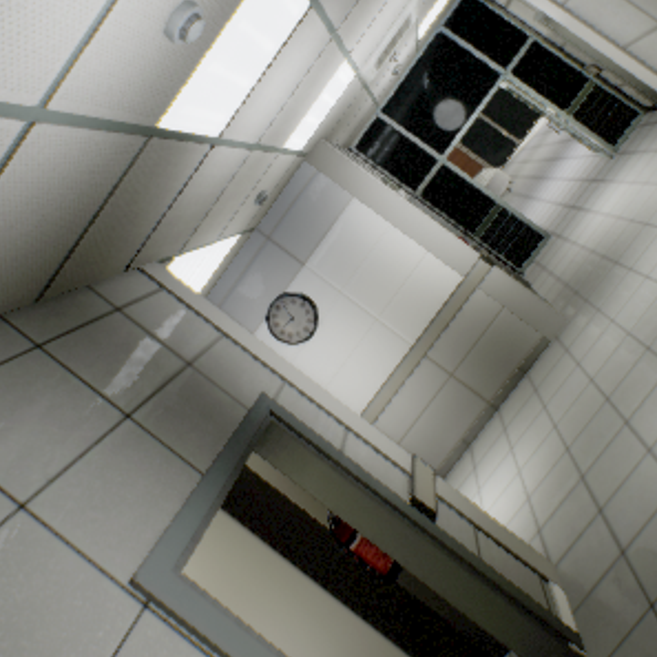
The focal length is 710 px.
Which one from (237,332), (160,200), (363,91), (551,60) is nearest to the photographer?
(160,200)

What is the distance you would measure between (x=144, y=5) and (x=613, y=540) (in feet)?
13.0

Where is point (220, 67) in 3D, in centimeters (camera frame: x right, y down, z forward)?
(-53, -127, 325)

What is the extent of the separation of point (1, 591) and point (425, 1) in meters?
7.21

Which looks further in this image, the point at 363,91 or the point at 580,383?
the point at 363,91

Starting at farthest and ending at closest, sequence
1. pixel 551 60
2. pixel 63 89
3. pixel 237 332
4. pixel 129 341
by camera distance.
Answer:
pixel 551 60 > pixel 237 332 > pixel 129 341 > pixel 63 89

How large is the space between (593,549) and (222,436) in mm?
2517

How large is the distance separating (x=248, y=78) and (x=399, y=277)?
422 cm

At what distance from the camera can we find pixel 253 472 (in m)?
4.77

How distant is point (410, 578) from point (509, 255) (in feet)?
22.6

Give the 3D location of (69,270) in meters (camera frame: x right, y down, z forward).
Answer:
(-1.25, -0.31, 3.45)

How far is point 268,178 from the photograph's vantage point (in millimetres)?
6399

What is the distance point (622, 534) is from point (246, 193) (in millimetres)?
3722

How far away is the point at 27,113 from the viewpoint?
6.97 ft

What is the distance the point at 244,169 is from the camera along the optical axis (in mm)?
5255

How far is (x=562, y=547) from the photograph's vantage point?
4965 mm

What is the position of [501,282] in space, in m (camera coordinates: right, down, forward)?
(1.85, -0.55, 7.59)

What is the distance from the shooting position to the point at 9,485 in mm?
2387

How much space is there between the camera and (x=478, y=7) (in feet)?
32.7

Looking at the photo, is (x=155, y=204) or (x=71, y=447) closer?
(x=71, y=447)

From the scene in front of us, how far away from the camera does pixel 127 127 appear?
2.85m

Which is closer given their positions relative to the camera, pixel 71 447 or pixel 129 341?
pixel 71 447

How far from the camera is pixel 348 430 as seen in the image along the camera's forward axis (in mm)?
4614
